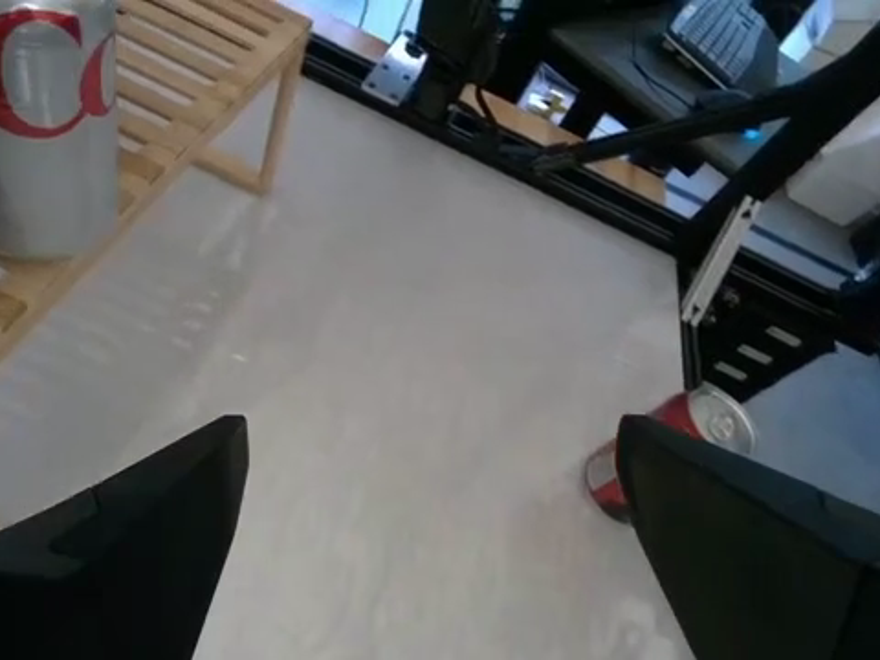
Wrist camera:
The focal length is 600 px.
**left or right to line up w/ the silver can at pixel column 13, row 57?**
My answer: left.

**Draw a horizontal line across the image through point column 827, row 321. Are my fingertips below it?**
Yes.

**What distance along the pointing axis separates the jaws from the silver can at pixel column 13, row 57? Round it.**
Around 4 in to go.

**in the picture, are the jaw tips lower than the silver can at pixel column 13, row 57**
Yes.

